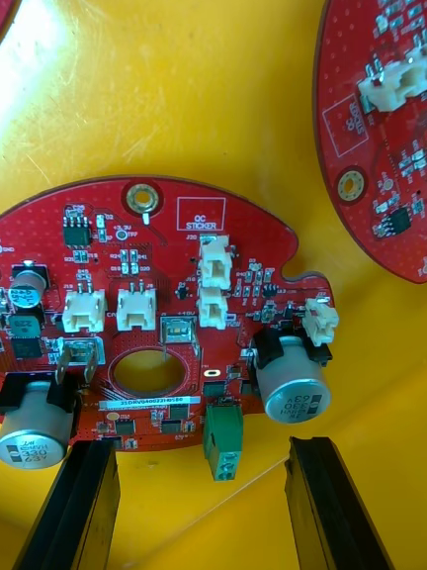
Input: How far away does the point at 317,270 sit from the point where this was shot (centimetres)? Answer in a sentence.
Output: Relative to the camera, the point at 317,270 sits at a depth of 10.4cm.
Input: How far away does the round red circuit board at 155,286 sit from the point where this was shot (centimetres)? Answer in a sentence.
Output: Relative to the camera, the round red circuit board at 155,286 sits at a depth of 8.5cm.
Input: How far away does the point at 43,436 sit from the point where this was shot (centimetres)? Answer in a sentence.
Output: Relative to the camera, the point at 43,436 sits at a depth of 8.6cm.
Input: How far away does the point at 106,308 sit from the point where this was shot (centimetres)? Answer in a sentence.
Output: Relative to the camera, the point at 106,308 sits at a depth of 8.6cm.
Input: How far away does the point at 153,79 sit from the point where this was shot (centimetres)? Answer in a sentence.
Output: Relative to the camera, the point at 153,79 sits at a depth of 7.7cm.
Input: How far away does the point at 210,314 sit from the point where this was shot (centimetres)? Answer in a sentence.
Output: Relative to the camera, the point at 210,314 sits at a depth of 8.4cm.
